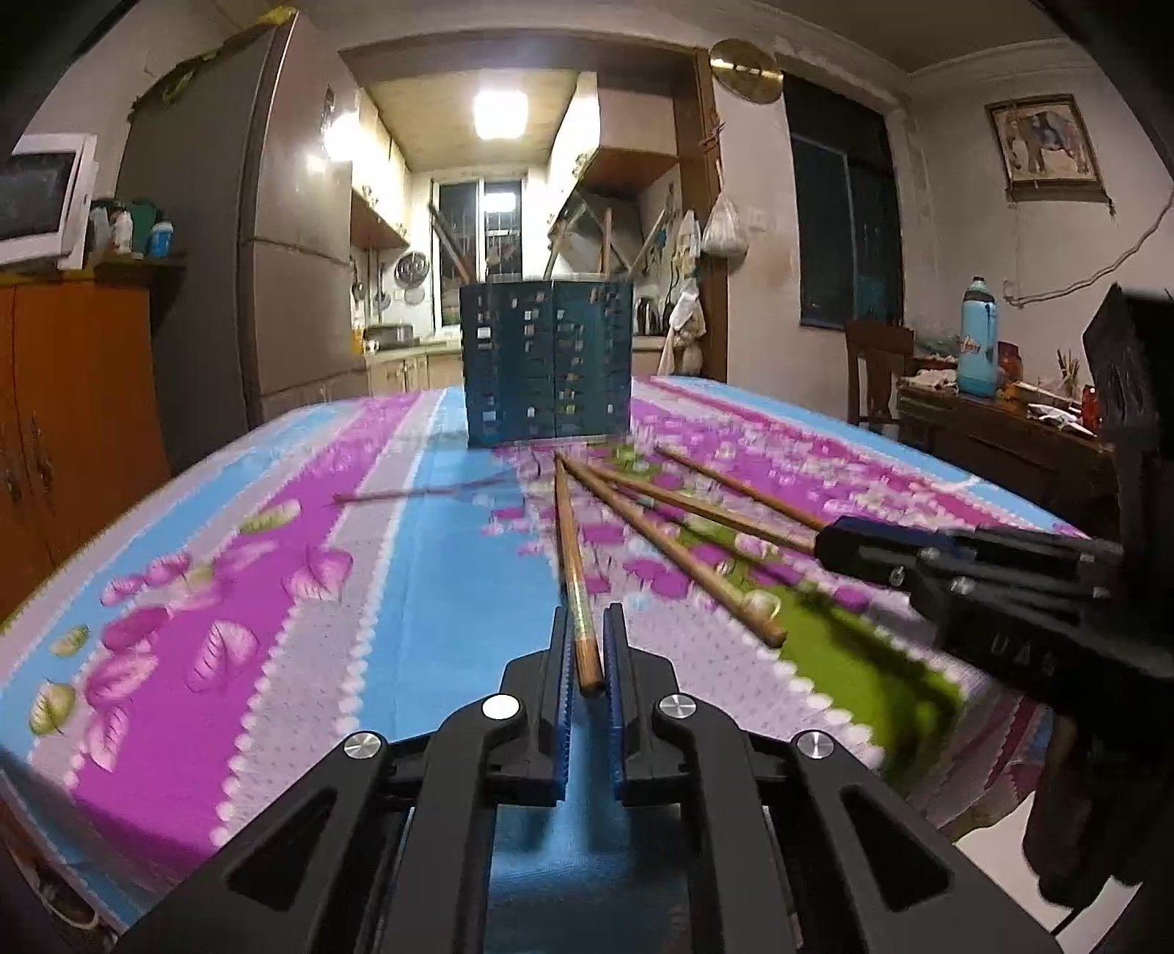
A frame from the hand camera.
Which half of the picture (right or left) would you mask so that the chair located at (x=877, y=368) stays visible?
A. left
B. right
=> A
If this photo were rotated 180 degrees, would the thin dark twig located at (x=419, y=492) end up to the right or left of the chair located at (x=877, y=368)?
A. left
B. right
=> B
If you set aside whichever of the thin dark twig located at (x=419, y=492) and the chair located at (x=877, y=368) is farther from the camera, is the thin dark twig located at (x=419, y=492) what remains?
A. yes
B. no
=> A
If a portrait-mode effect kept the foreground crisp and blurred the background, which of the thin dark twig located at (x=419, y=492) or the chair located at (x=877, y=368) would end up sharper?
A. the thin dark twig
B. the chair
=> A
